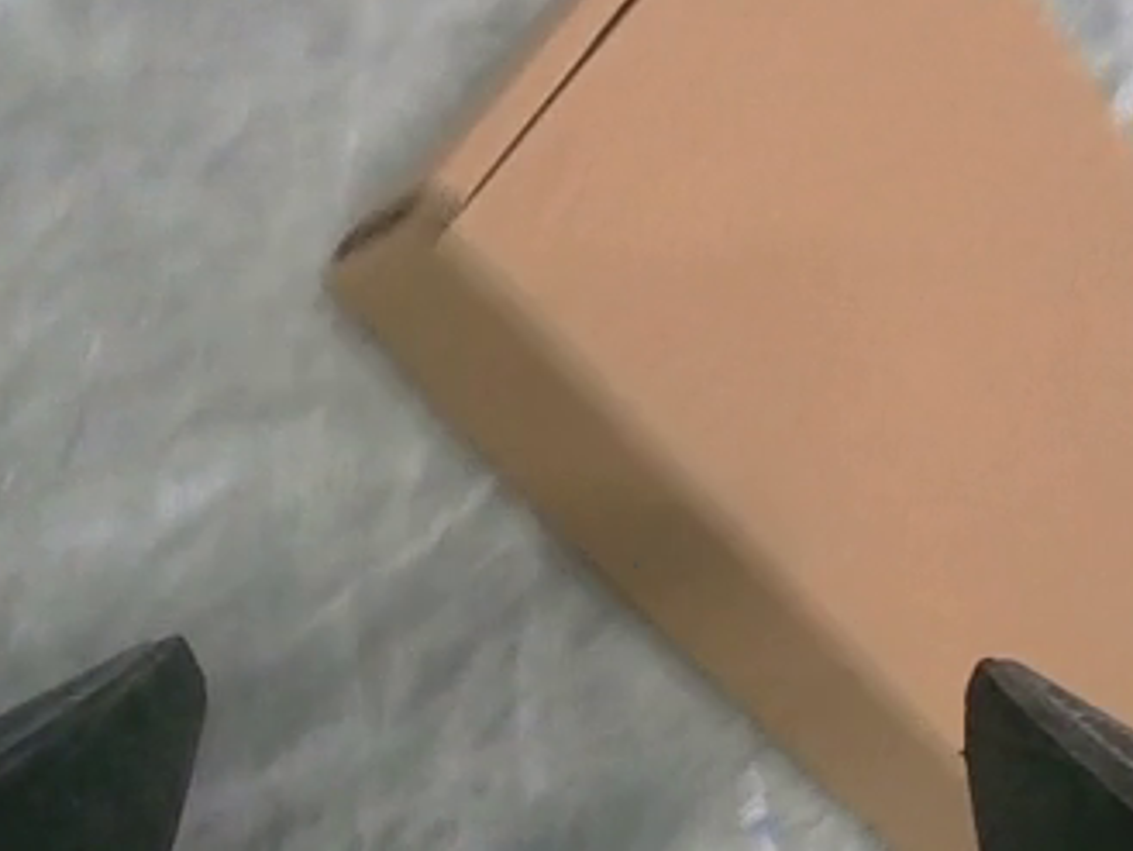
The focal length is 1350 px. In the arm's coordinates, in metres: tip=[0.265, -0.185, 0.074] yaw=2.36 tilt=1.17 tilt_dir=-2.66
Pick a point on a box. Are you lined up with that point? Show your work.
Box: at (797, 280)
Where the gripper would land if lowered vertically: (357, 702)
Error right in the image ~ 0.053 m
Error up in the image ~ 0.066 m
Image right, in the arm's axes = (cos(yaw), sin(yaw)) = (cos(2.36), sin(2.36)) = (-0.710, 0.704)
Image up, in the arm's axes = (-sin(yaw), cos(yaw)) = (-0.704, -0.710)
Move = error right * image right + error up * image up = 0.053 * (-0.710, 0.704) + 0.066 * (-0.704, -0.710) = (-0.084, -0.010) m
Target = tip + move = (0.265, -0.185) + (-0.084, -0.010) = (0.181, -0.195) m
Length of the move = sqrt((-0.084)**2 + (-0.010)**2) = 0.085 m
Lined up (within 0.02 m)? 0.085 >= 0.02, so no
